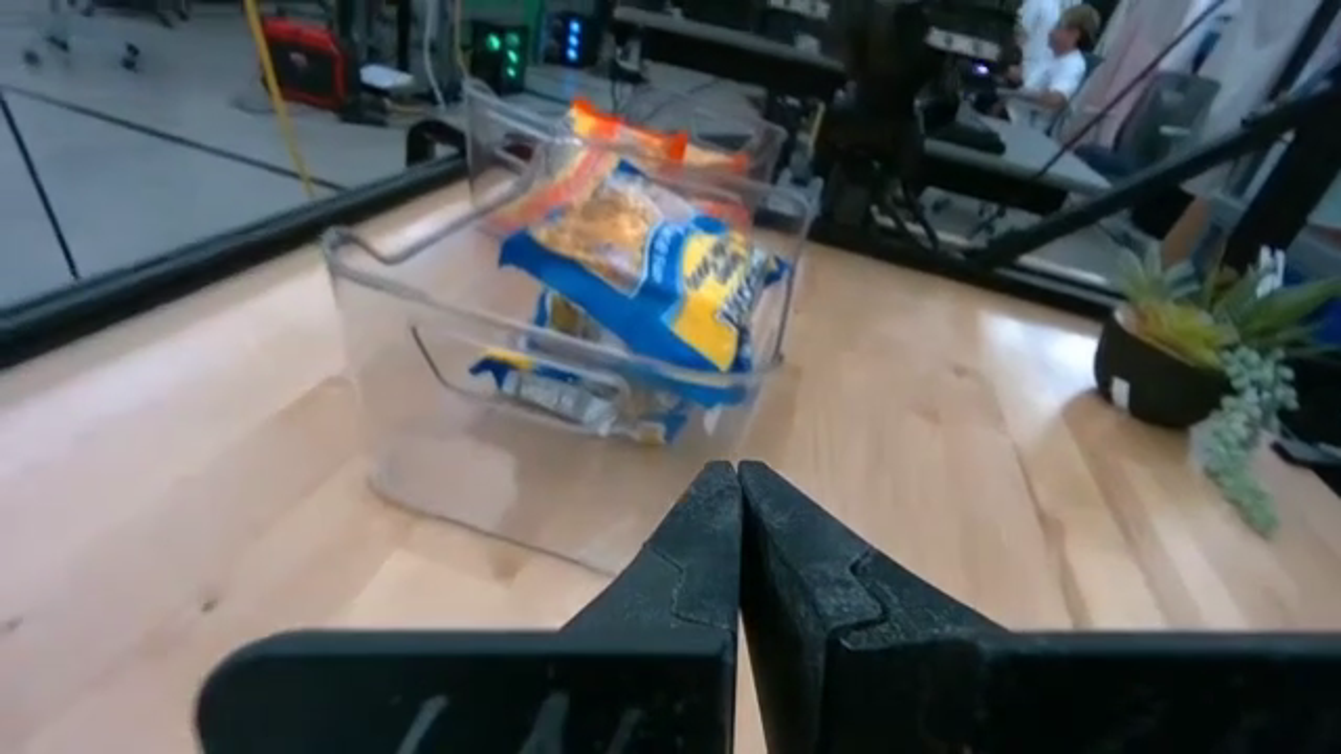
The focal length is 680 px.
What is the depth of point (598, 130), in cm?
54.7
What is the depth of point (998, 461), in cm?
40.2
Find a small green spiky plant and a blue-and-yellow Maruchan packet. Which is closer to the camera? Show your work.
Small green spiky plant: at (1230, 323), depth ≈ 46.5 cm
Blue-and-yellow Maruchan packet: at (663, 273), depth ≈ 31.4 cm
Comparison: 31.4 < 46.5
Answer: blue-and-yellow Maruchan packet
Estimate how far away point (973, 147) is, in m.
0.997
